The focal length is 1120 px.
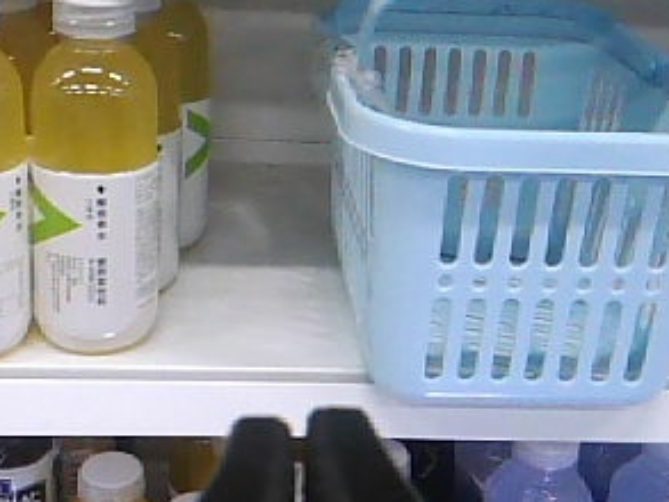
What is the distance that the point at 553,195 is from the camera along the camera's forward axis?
50.7 cm

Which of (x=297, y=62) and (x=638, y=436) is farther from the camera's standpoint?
(x=297, y=62)

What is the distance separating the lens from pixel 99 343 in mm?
583

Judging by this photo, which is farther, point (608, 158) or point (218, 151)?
point (218, 151)

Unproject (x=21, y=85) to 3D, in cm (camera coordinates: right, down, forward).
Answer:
(-15.3, -8.1, 54.5)

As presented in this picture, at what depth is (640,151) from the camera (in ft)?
1.604

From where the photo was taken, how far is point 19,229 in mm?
551

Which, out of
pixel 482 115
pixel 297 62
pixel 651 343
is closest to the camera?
pixel 651 343

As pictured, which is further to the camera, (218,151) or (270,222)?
(218,151)

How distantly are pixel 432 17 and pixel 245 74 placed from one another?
205 mm

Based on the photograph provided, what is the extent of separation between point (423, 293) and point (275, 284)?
6.82 inches

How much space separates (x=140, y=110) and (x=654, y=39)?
49.5cm

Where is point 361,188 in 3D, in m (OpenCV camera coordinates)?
(0.013, -0.031, 0.554)

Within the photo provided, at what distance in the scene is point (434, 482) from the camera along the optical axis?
0.833 metres

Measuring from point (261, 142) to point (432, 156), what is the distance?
41.7 centimetres

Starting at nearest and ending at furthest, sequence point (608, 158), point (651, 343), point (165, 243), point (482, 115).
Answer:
point (608, 158), point (651, 343), point (165, 243), point (482, 115)

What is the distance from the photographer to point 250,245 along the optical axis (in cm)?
73.8

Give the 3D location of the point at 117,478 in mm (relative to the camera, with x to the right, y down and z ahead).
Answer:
(-131, 137, 683)

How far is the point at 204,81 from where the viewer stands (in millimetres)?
684

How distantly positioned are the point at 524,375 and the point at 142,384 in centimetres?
19.0

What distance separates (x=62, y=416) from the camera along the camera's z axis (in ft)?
1.874

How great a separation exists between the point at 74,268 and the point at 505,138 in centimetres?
22.6

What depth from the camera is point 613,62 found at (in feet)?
2.253
